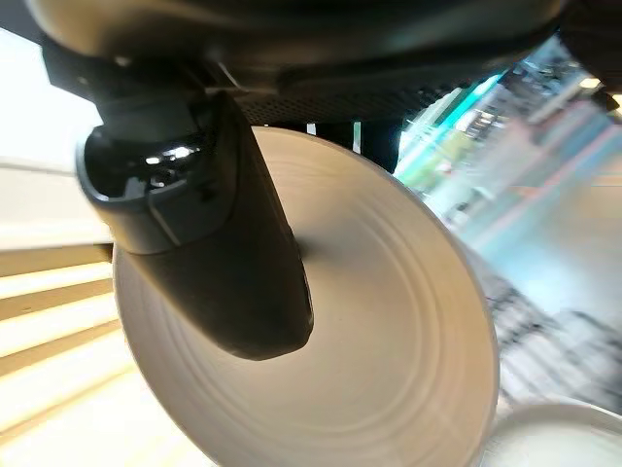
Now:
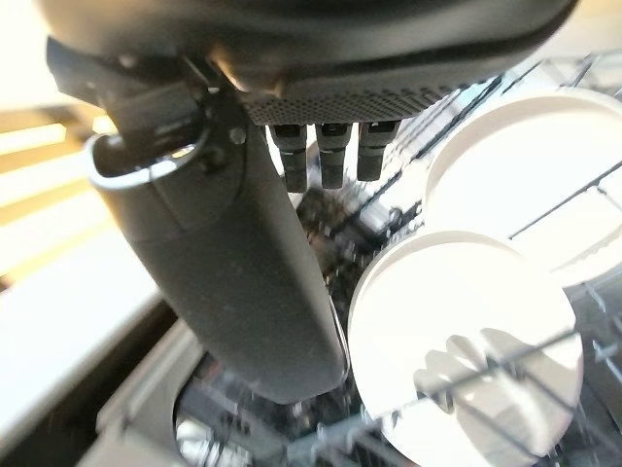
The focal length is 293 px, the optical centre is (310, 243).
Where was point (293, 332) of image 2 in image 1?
on the gripper
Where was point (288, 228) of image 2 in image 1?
moved
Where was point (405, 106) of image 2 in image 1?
on the gripper
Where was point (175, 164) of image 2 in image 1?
moved
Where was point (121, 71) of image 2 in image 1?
on the gripper
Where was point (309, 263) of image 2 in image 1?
moved
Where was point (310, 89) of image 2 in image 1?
on the gripper
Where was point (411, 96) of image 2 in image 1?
on the gripper
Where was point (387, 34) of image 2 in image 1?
on the gripper
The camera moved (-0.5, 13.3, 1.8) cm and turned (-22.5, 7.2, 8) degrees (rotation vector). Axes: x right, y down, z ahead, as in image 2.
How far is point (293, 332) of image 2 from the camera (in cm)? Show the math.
Match in image 1: it moves with the camera, so can't triangulate
Depth by eye ≈ 7.4 cm
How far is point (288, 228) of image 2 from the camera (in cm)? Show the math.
Match in image 1: it moved, so can't triangulate
Depth by eye ≈ 6.4 cm
